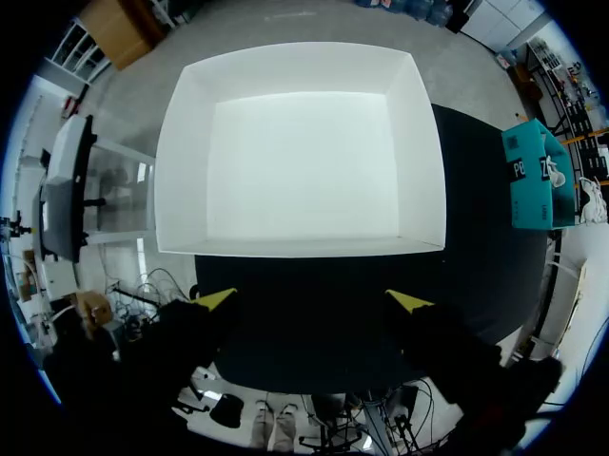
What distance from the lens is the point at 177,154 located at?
25.1 centimetres

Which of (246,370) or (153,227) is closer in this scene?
(246,370)

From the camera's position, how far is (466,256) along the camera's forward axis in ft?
1.149

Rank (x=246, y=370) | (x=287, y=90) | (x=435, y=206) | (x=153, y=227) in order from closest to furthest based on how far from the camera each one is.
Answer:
(x=435, y=206)
(x=287, y=90)
(x=246, y=370)
(x=153, y=227)

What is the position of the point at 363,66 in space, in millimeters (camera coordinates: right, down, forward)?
(96, -279, 265)

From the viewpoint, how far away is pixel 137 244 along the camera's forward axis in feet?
3.848

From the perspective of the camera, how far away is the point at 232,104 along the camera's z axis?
346mm

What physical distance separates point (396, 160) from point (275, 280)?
0.321 meters

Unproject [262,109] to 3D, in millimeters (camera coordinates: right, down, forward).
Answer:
(-92, -227, 345)

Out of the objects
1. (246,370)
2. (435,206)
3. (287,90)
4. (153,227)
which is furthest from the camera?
(153,227)

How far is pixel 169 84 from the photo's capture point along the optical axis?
1.156m

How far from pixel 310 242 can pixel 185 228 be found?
0.206 metres

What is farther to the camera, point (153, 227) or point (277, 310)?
point (153, 227)

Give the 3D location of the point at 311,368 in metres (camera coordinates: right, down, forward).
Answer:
(0.007, 0.322, 0.362)

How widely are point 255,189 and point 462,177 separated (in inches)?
17.65

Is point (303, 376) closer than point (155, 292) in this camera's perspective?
Yes

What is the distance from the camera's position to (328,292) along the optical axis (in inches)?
14.01

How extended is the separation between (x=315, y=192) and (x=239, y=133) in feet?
0.627

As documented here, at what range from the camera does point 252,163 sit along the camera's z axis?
34.8 cm

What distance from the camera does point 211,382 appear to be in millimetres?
1151

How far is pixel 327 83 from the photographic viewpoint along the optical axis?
1.048ft

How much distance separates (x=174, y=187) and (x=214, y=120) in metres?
0.190

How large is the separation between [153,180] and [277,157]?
1.310m
